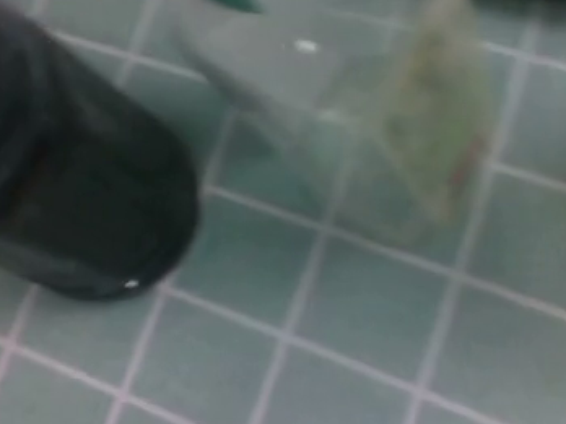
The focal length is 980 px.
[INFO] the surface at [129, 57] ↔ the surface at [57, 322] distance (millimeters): 128
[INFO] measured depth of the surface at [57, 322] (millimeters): 421
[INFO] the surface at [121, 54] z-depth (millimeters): 464
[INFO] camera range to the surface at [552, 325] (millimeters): 370
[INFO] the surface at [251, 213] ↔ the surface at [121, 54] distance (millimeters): 109
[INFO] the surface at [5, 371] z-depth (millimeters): 419
